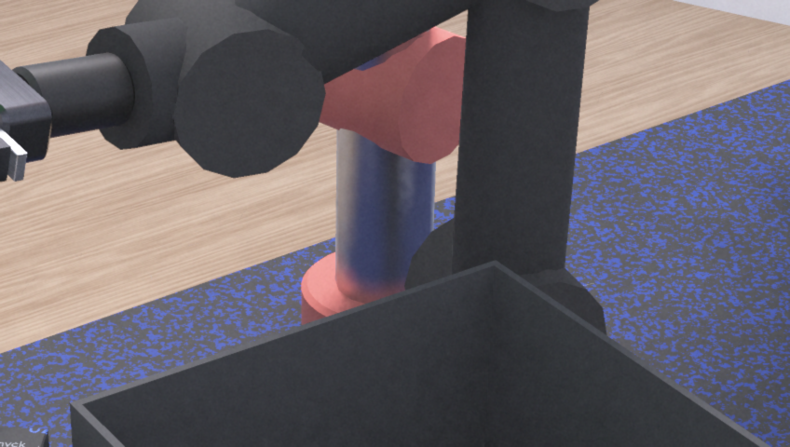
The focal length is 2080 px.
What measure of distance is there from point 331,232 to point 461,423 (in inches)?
72.88

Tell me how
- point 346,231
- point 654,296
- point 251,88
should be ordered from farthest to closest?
point 654,296
point 346,231
point 251,88

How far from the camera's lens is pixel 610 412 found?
107.9 centimetres

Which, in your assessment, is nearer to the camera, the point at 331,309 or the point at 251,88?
the point at 251,88

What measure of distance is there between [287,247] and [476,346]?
6.009 feet

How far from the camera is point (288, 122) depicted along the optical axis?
1.15 metres

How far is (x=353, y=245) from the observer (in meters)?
1.44

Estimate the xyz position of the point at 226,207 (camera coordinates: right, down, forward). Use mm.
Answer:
(-249, -24, 3075)

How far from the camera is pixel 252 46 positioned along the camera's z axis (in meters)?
1.12

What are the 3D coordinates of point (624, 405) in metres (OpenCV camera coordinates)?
(0.118, 0.094, 1.067)

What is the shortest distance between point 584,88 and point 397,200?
6.866ft

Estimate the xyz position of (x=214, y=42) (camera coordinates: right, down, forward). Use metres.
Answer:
(-0.097, -0.097, 1.116)

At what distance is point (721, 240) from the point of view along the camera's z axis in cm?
162.3

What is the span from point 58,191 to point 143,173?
5.39 inches

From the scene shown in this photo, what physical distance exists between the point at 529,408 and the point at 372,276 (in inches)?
12.70

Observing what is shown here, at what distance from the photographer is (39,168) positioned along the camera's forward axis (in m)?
3.17

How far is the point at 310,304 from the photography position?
1.46 m

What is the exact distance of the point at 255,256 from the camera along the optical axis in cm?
294.6

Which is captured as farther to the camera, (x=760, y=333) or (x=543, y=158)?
(x=760, y=333)

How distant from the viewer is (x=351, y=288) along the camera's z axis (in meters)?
1.46

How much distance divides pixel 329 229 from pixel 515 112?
6.128 ft

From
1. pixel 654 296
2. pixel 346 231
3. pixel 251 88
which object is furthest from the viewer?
pixel 654 296
